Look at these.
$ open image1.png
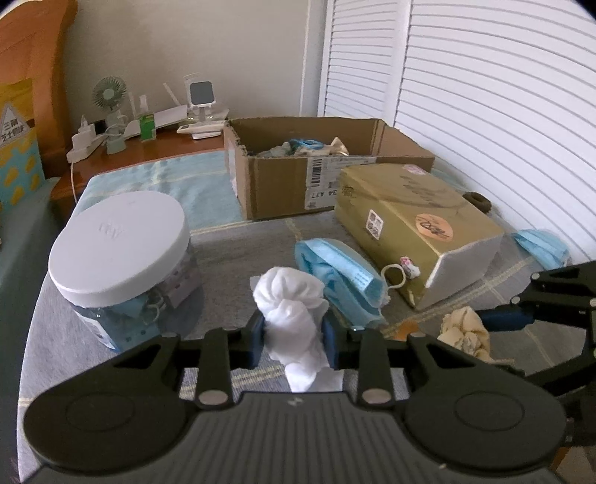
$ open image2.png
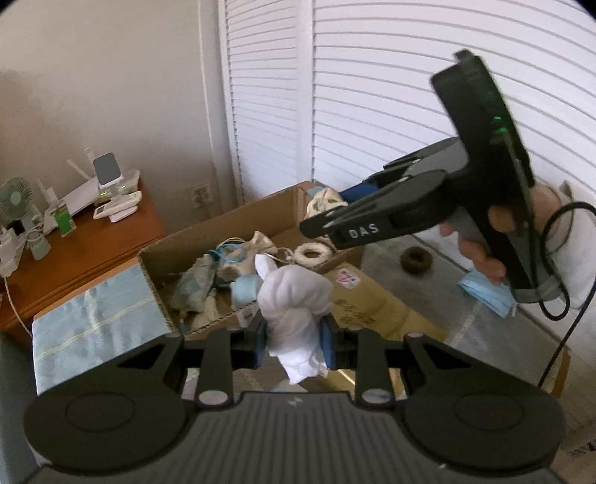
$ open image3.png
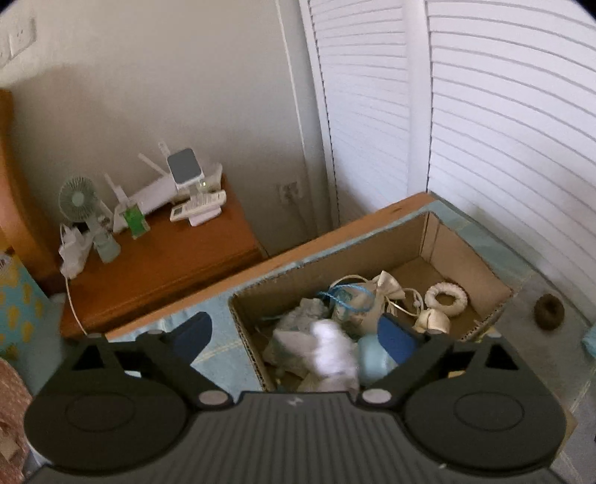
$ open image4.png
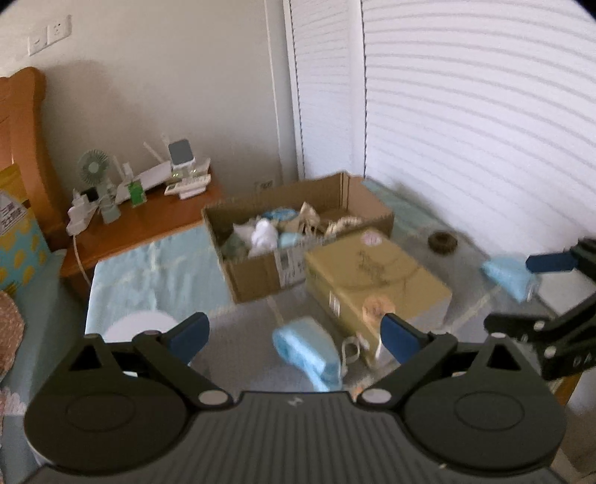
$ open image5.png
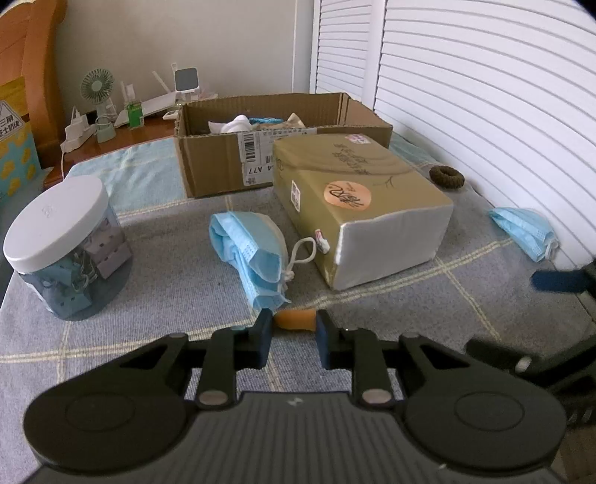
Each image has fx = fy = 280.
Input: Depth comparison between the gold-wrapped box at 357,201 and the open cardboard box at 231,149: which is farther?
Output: The open cardboard box.
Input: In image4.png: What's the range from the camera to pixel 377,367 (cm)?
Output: ~23.1cm.
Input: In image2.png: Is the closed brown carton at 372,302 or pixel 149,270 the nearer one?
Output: The closed brown carton at 372,302.
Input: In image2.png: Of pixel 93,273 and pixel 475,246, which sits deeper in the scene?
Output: Pixel 93,273.
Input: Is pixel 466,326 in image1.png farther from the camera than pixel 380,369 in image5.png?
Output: Yep.
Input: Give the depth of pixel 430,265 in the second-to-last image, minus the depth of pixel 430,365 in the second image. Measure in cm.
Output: 26.3cm.
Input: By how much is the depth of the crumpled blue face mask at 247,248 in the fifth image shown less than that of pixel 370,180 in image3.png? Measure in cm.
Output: 52.6cm.
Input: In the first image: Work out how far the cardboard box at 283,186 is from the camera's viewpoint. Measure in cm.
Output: ~25.1cm.
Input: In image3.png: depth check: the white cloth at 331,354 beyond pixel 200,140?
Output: Nope.
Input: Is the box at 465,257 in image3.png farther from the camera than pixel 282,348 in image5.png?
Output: Yep.
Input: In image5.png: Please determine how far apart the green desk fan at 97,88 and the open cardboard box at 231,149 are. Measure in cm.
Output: ~61.9cm.
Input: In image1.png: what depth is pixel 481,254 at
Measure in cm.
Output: ~18.2cm.
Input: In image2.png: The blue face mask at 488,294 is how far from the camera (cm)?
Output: ~27.7cm.
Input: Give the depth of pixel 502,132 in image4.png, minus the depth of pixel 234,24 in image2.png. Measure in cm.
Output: -30.8cm.
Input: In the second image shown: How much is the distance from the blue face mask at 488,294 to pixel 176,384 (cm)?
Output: ~34.2cm.
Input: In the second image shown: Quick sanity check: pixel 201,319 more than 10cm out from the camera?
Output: Yep.
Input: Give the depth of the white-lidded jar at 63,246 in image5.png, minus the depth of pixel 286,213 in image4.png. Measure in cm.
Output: -26.5cm.
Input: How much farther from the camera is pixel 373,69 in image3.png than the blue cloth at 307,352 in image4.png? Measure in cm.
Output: 23.7cm.
